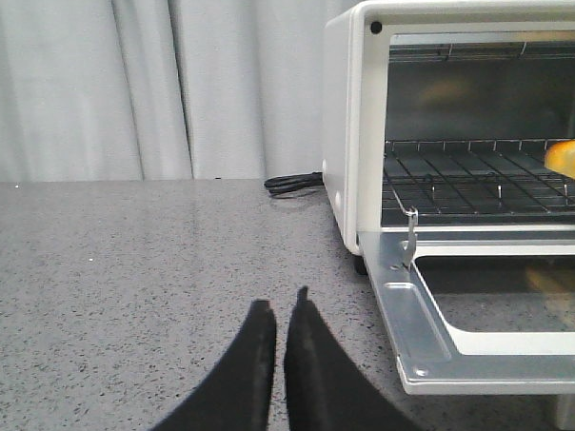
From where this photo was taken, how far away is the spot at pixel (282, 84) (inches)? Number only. 25.9
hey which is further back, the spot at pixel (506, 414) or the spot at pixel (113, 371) spot at pixel (113, 371)
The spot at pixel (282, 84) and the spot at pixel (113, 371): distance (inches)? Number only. 18.9
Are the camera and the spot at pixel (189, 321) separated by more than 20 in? No
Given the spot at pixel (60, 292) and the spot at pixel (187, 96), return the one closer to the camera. spot at pixel (60, 292)
